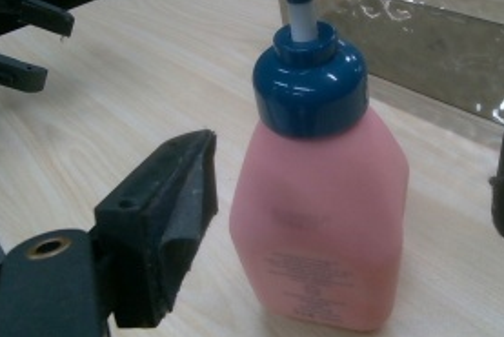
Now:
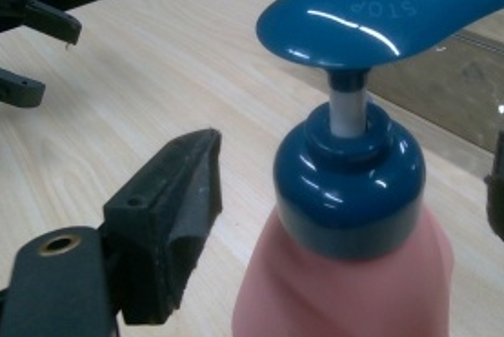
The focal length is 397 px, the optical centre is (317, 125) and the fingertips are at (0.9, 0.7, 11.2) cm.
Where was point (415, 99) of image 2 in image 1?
[386, 68]
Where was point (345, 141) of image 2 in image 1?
[303, 44]
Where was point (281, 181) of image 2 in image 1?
[259, 83]
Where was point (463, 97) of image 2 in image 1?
[424, 60]
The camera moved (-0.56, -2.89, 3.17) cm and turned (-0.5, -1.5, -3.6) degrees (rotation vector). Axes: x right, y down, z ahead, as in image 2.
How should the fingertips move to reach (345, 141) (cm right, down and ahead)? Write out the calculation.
In image 1: (303, 44)
Lens distortion: small
Corrected for the turn = (303, 44) rotated by (0.5, 1.5, 3.6) degrees = (319, 40)
Disparity in y = 40 − 141 = -101 px
Pixels from centre = 40 − 125 = -85 px
Depth = (focal length × move down − pixels from centre × move ahead) / disparity = (397 × (-2.89) − (-85) × 3.17) / (-101) = (-1147.33 − (-269.45)) / (-101) = -877.88 / (-101) = 8.7 cm
Right of the camera = (x − centre x) × depth / focal length = (345 − 317) × 8.7 / 397 = 0.6 cm
Down from the camera = (y − centre y) × depth / focal length = (141 − 125) × 8.7 / 397 = 0.4 cm
From the fingertips = (right, down, depth) − fingertips = (0.6, 0.4, 8.7) − (0.9, 0.7, 11.2) = (-0.3, -0.3, -2.5) cm
If I closed now, would that point be between the fingertips? maybe
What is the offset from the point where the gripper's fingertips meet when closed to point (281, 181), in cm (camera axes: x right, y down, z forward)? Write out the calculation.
In image 1: (259, 83)
Lens distortion: small
Corrected for the turn = (259, 83) rotated by (0.5, 1.5, 3.6) degrees = (272, 76)
Disparity in y = 76 − 181 = -105 px
Pixels from centre = 76 − 125 = -49 px
Depth = (focal length × move down − pixels from centre × move ahead) / disparity = (397 × (-2.89) − (-49) × 3.17) / (-105) = (-1147.33 − (-155.33)) / (-105) = -992 / (-105) = 9.4 cm
Right of the camera = (x − centre x) × depth / focal length = (281 − 317) × 9.4 / 397 = -0.9 cm
Down from the camera = (y − centre y) × depth / focal length = (181 − 125) × 9.4 / 397 = 1.3 cm
From the fingertips = (right, down, depth) − fingertips = (-0.9, 1.3, 9.4) − (0.9, 0.7, 11.2) = (-1.8, 0.6, -1.8) cm
If I closed now, would that point be between the fingertips? yes
